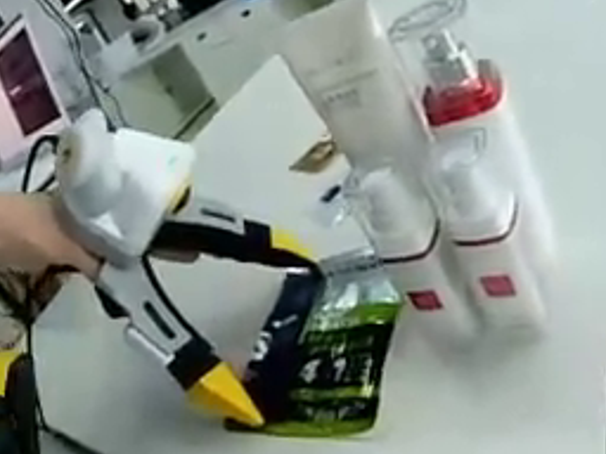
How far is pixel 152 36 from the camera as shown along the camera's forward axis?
4028mm

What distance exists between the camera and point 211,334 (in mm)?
409

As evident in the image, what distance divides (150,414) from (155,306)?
0.125 m

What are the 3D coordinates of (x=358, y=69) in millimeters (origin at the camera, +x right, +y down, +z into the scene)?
(27, -76, 234)

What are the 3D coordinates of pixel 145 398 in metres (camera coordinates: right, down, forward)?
(-0.127, 0.145, 0.382)

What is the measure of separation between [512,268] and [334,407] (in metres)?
0.135

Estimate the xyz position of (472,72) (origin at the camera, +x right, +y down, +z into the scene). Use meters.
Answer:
(0.077, -0.069, 0.211)

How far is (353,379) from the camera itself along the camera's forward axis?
29.1cm

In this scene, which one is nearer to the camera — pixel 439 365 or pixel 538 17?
pixel 439 365

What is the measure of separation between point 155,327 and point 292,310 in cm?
11.7

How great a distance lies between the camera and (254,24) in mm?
2769

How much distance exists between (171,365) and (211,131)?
0.676 m

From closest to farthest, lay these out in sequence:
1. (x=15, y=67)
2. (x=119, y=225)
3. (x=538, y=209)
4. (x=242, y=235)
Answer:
(x=538, y=209) < (x=119, y=225) < (x=242, y=235) < (x=15, y=67)

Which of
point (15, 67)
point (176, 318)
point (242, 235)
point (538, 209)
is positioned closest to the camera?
point (538, 209)

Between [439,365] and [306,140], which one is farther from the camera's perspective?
[306,140]

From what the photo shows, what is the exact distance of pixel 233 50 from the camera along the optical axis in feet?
9.603

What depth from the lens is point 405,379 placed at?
275 mm

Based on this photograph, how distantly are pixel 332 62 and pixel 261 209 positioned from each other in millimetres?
315

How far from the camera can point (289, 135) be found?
0.674 metres

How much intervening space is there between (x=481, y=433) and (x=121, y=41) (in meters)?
4.055

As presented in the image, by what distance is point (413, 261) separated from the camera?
0.227 m

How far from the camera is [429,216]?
0.225 m

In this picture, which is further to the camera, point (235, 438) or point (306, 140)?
point (306, 140)
